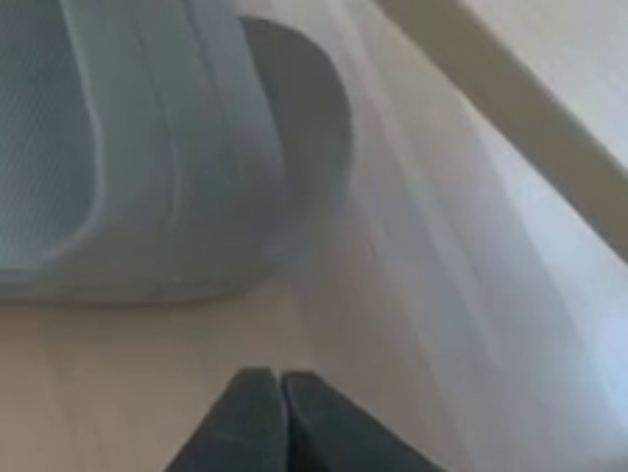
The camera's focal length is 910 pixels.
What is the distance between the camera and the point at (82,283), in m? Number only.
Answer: 0.235
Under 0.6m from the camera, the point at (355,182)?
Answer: Yes.
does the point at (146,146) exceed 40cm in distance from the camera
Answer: No.
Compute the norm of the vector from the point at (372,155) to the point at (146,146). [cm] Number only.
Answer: 15.9
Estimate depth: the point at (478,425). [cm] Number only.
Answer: 33.0
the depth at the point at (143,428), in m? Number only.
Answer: 0.250
